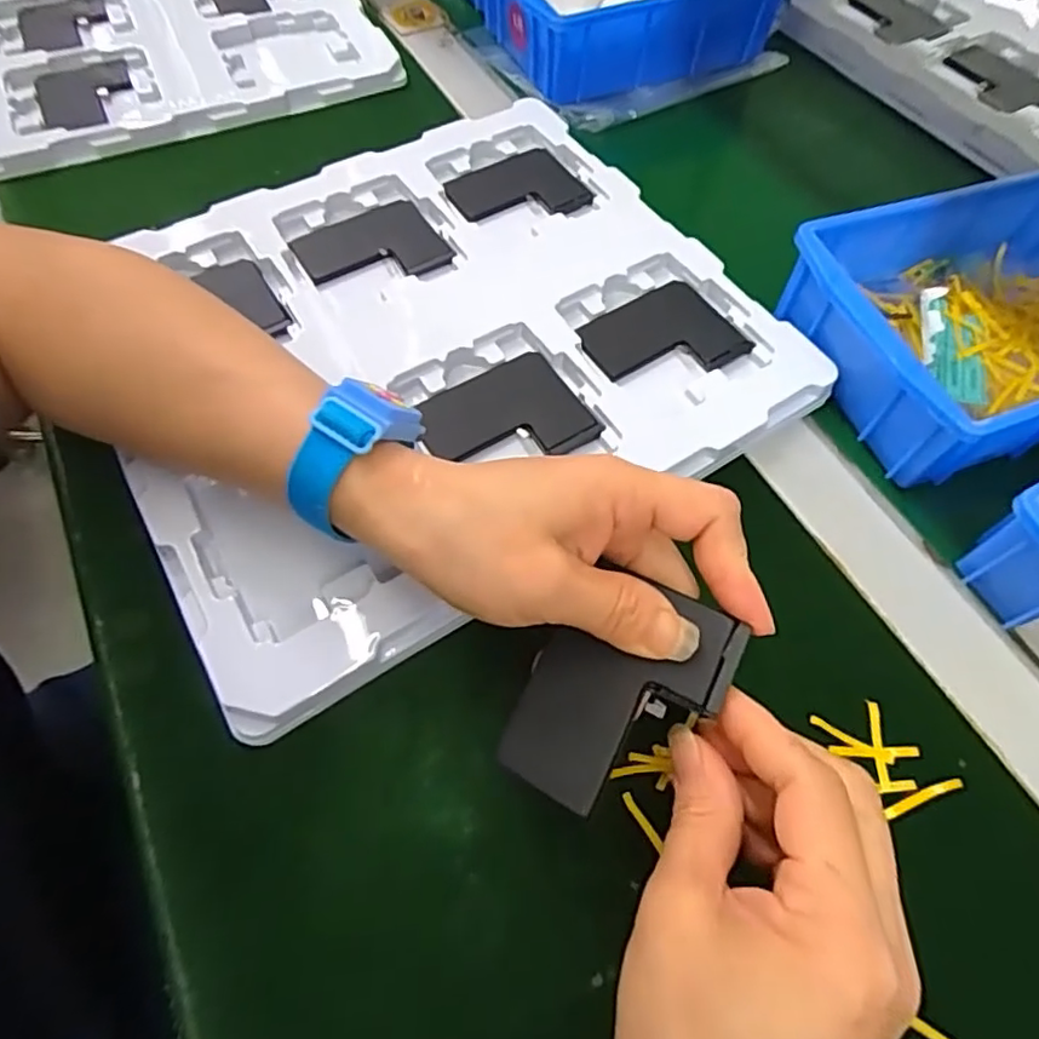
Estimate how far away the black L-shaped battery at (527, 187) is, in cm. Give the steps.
Edge pixels: (445, 195), (585, 184)
Actual size ≈ 8.8 cm
Apparent size = sqrt((585 - 445)^2 + (195 - 184)^2) = 140 px
Focal length ≈ 700 px
Depth = focal length * actual size / apparent size = 700 * 8.8 / 140 = 44.0 cm
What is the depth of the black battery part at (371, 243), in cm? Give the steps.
Edge pixels: (307, 275), (434, 228)
Actual size ≈ 7.8 cm
Apparent size = sqrt((434 - 307)^2 + (275 - 228)^2) = 135 px
Depth = focal length * actual size / apparent size = 700 * 7.8 / 135 = 40.4 cm
